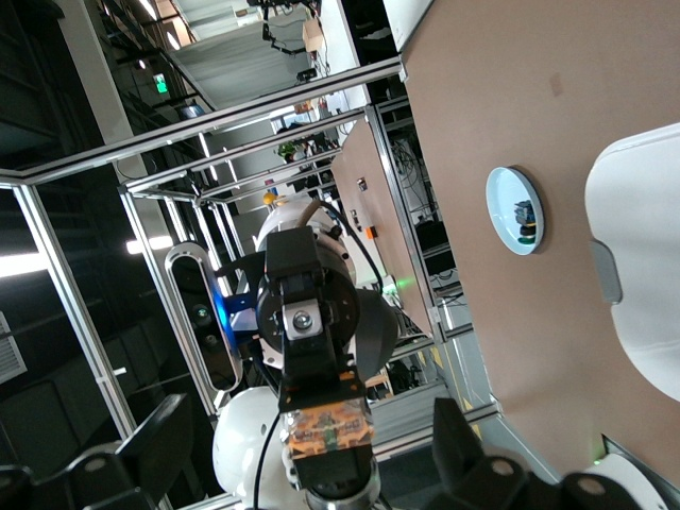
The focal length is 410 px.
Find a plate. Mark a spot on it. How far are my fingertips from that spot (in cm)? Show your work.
Where the fingertips would meet: pixel (315, 406), depth ≈ 16.4 cm
Plate: pixel (508, 186), depth ≈ 81.8 cm
Ahead = object depth − fingertip depth = 81.8 − 16.4 = 65.4 cm
Right of the fingertips ≈ 34.2 cm
Down from the fingertips ≈ -20.0 cm
Straight-line distance = √(ahead² + right² + down²) = √(65.4² + 34.2² + (-20.0)²) = 76.5 cm
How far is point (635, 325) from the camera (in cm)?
38.5
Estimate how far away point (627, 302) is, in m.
0.386
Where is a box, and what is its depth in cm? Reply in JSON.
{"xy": [312, 36], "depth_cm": 251.7}
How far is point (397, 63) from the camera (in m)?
1.229
